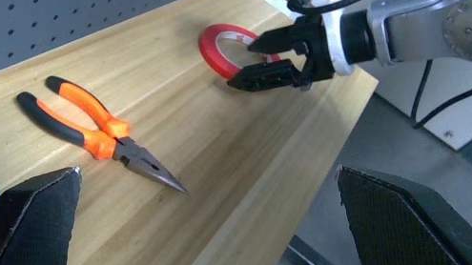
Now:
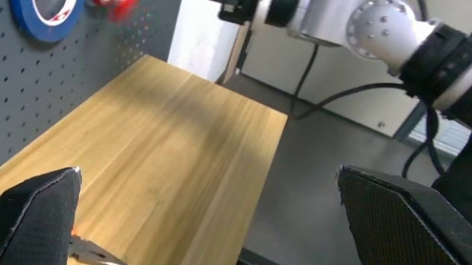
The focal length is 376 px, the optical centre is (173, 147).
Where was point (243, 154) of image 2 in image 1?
[324, 109]
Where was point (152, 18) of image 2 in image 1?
out of view
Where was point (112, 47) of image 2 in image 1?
out of view
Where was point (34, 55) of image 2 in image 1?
out of view
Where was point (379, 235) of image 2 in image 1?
on the gripper
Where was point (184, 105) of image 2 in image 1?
hidden
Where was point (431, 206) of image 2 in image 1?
on the gripper
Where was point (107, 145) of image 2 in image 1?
[177, 57]
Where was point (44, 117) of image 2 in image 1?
[115, 7]
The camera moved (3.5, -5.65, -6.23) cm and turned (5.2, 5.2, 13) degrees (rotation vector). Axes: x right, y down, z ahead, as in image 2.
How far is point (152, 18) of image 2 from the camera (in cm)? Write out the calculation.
Same point in image 1: out of view, so can't triangulate
Estimated depth ≈ 66.3 cm
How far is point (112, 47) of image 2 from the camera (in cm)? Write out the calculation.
Same point in image 1: out of view, so can't triangulate
Estimated depth ≈ 56.4 cm
